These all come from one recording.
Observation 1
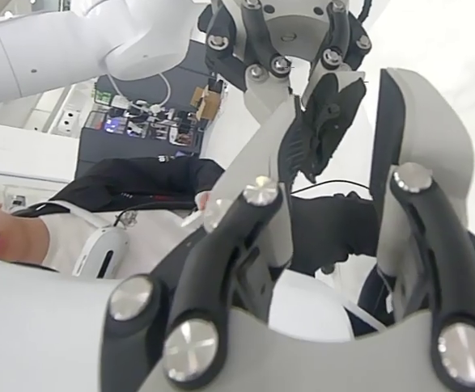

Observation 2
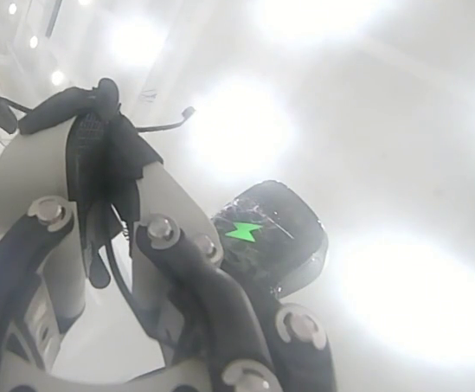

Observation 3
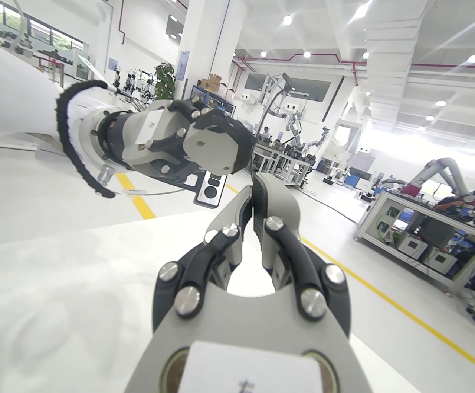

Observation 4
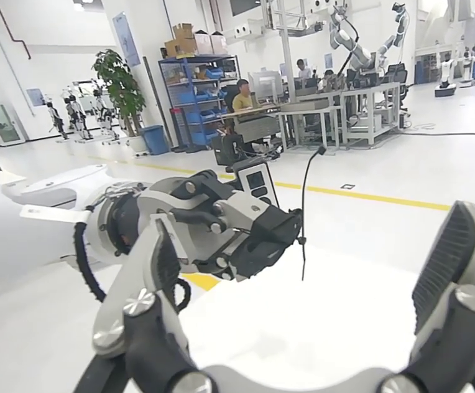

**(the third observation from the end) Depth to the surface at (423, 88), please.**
325.3 cm

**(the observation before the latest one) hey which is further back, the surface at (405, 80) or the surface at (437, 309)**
the surface at (405, 80)

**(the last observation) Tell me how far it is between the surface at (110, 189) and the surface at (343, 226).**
186.8 cm

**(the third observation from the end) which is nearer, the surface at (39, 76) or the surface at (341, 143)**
the surface at (341, 143)

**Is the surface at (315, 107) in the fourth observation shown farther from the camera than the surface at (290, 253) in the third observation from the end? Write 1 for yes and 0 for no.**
1

